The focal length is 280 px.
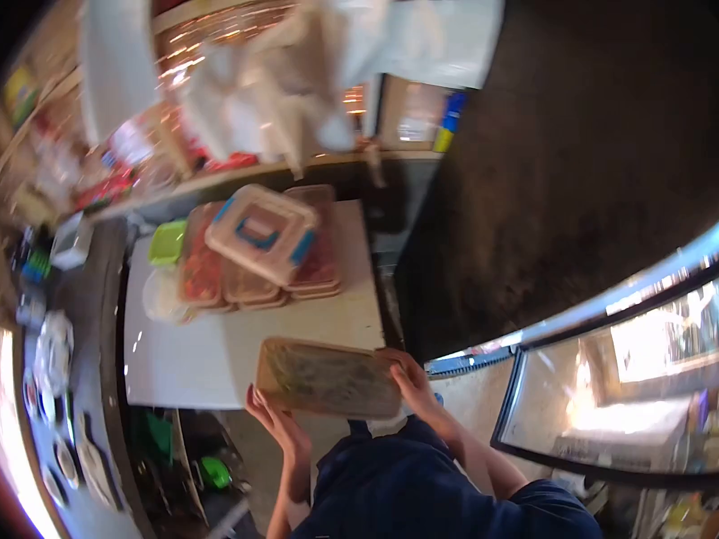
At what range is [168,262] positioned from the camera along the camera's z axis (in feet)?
1.844

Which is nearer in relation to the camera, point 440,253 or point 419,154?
point 419,154

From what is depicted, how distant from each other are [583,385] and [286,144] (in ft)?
7.506

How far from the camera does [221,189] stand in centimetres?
73.6

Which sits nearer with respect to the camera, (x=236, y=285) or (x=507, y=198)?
(x=507, y=198)

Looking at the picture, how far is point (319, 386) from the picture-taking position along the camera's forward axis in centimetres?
43.9

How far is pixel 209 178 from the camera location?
68.3 centimetres

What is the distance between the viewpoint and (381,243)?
4.739 ft

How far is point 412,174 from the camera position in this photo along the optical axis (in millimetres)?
883

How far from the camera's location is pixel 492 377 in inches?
54.84

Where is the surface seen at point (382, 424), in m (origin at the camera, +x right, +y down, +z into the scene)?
(0.117, 0.860, 1.364)

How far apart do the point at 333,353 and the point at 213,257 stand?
35.7 centimetres

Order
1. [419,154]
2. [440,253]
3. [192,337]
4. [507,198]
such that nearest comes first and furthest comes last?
1. [507,198]
2. [192,337]
3. [419,154]
4. [440,253]

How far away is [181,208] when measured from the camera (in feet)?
2.441

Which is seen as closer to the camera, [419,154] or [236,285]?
[236,285]

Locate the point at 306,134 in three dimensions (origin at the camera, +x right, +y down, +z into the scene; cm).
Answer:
(-11.0, -26.8, 49.8)

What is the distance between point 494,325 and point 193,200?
89.8cm

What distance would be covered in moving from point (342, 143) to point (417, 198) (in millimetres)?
493

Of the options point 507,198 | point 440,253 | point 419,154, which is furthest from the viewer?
point 440,253

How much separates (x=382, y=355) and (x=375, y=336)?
0.617 feet

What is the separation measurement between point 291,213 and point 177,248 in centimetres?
33.5

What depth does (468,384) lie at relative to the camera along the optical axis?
141.8 centimetres

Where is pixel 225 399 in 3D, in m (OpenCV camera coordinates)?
(-0.354, 0.331, 0.596)
